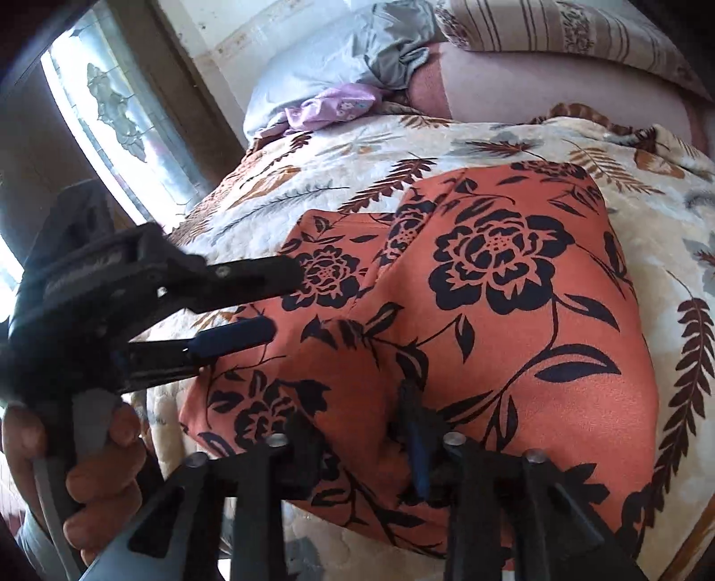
the point at column 389, row 178 depth value = 34 cm.
distance from camera to the point at column 448, row 106 = 44 cm.
3D distance between the point at column 403, row 423 and the point at column 448, row 106 = 62 cm.
